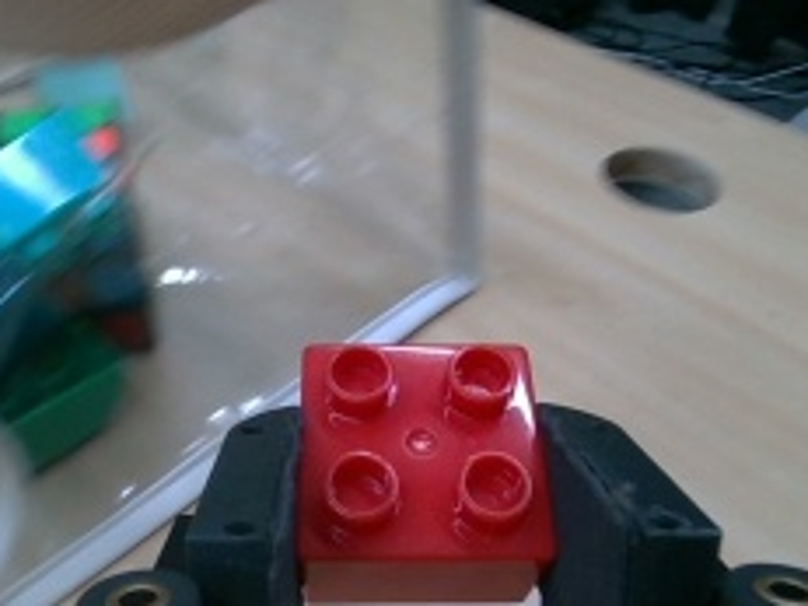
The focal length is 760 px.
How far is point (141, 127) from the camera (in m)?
0.336
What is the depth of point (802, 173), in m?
0.333
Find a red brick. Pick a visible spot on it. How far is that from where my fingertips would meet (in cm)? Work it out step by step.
Where the fingertips would meet: pixel (416, 457), depth ≈ 11.2 cm
Red brick: pixel (421, 471), depth ≈ 9.4 cm
Ahead = object depth - fingertip depth = 9.4 - 11.2 = -1.8 cm
Right of the fingertips ≈ -0.1 cm
Down from the fingertips ≈ 0.1 cm
Total distance = sqrt(ahead^2 + right^2 + down^2) = sqrt((-1.8)^2 + (-0.1)^2 + 0.1^2) = 1.8 cm
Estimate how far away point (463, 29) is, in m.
0.206
